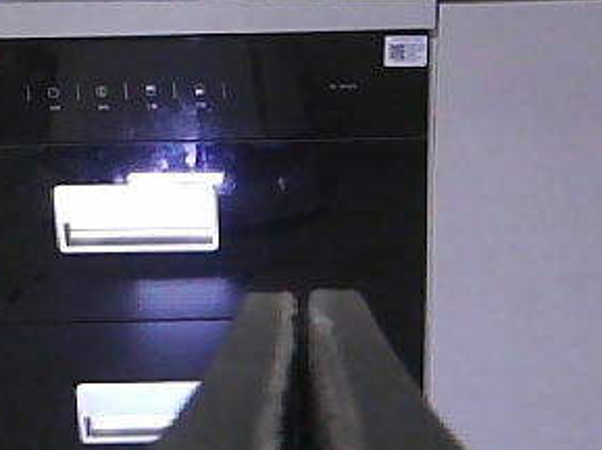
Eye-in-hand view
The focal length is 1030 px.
### Is pixel (17,301) at less than 1800 millimetres from the camera? Return a boolean.
True

### please estimate depth for pixel (296,171)
Roughly is fine.
~1022 millimetres

### From this vantage point, how far off is pixel (592,380)? Roughly is fine.
~1127 millimetres

### What distance separates pixel (592,380) from pixel (507,417)? Roughly is fine.
~100 millimetres

### From the camera, how far is pixel (44,365)? Roughly is fine.
~1135 millimetres

